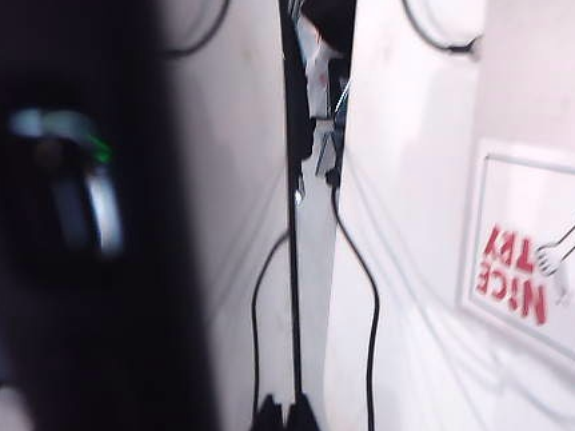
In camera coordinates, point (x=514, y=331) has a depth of 0.283 metres.
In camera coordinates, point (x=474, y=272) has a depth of 0.310 metres.
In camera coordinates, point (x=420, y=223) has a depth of 0.394 metres.
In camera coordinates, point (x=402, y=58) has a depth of 0.420 metres.
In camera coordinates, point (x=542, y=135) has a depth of 0.262 metres.
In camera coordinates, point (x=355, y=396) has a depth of 0.487 metres.
